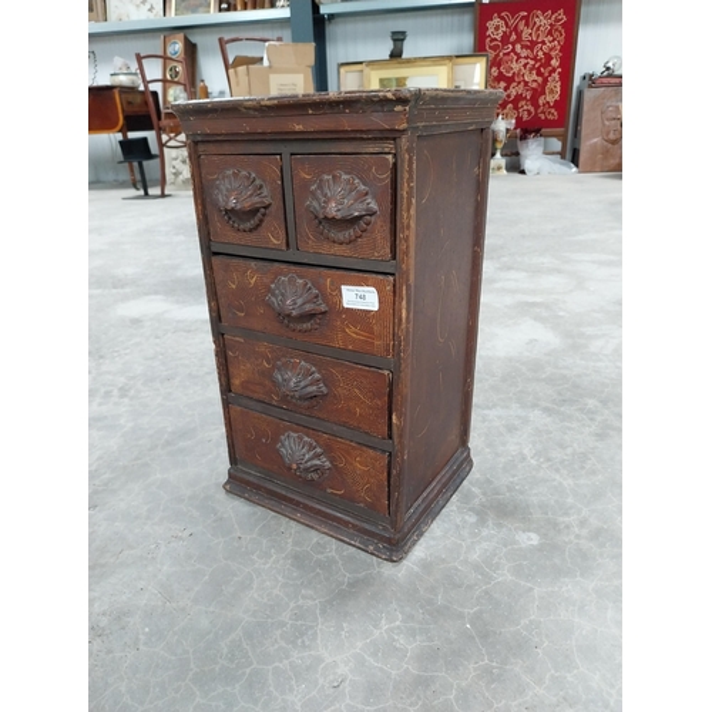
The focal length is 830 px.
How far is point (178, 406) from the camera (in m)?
5.91
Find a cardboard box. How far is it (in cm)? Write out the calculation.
Position in the image: (274, 71)
Edge pixels: (229, 81), (313, 61)
Size in pixels = √((313 − 229)² + (81 − 61)²) = 86 px
True size ≈ 50.0 cm
Distance from the camera = focal length × true size / size in pixels = 830 × 50.0 / 86 = 482.6 cm
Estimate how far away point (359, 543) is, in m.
4.43
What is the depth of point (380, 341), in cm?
398.0
